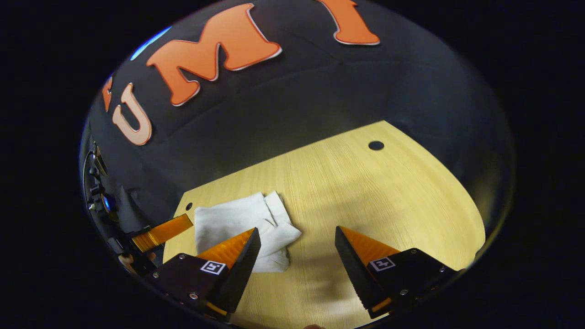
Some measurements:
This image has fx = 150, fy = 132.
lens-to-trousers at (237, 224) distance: 35.7 centimeters
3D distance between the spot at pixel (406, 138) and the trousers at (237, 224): 61.6 centimeters
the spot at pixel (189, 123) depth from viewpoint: 37.4 centimeters
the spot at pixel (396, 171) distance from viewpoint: 31.7 centimeters
